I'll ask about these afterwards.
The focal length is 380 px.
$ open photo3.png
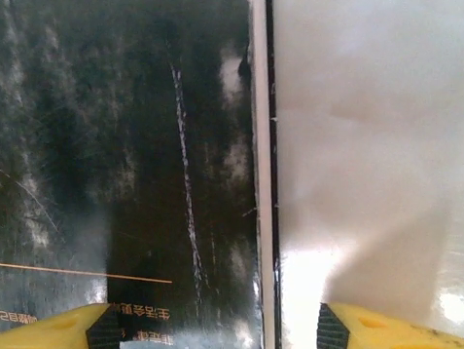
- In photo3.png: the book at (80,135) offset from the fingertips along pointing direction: 1.6 centimeters.
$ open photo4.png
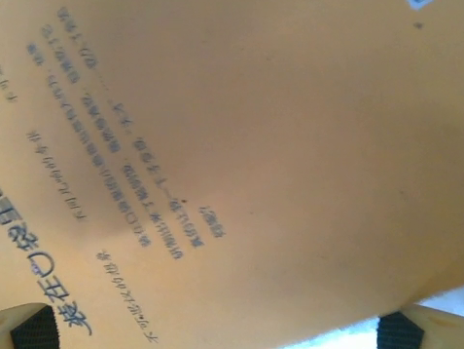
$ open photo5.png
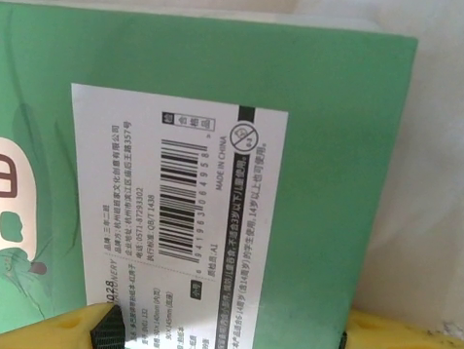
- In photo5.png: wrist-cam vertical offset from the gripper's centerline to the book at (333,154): Up 4.9 centimeters.
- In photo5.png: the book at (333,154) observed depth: 6.2 centimeters.
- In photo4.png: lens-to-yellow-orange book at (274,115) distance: 8.9 centimeters.
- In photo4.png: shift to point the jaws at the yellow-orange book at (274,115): Right 1.3 centimeters; up 4.7 centimeters.
